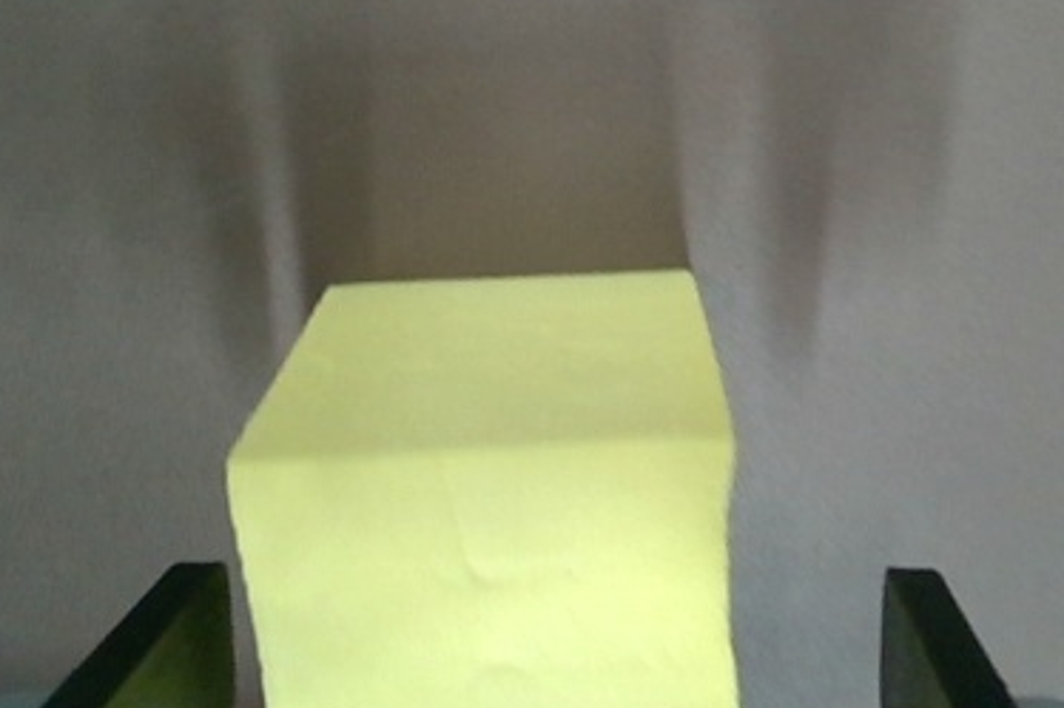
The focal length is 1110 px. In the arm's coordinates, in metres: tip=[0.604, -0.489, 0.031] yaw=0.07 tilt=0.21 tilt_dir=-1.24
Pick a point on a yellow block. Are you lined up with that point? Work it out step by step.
Yellow block: pixel (482, 470)
Going straight down, the gripper lands at: (557, 630)
Error right in the image ≈ -0.007 m
Error up in the image ≈ 0.042 m
Image right, in the arm's axes = (cos(yaw), sin(yaw)) = (cos(0.07), sin(0.07)) = (0.998, 0.070)
Image up, in the arm's axes = (-sin(yaw), cos(yaw)) = (-0.070, 0.998)
Move = error right × image right + error up × image up = -0.007 × (0.998, 0.070) + 0.042 × (-0.070, 0.998) = (-0.010, 0.041) m
Target = tip + move = (0.604, -0.489) + (-0.010, 0.041) = (0.594, -0.448) m
Length of the move = √((-0.010)² + 0.041²) = 0.042 m
Lined up (within 0.02 m)? 0.042 ≥ 0.02, so no
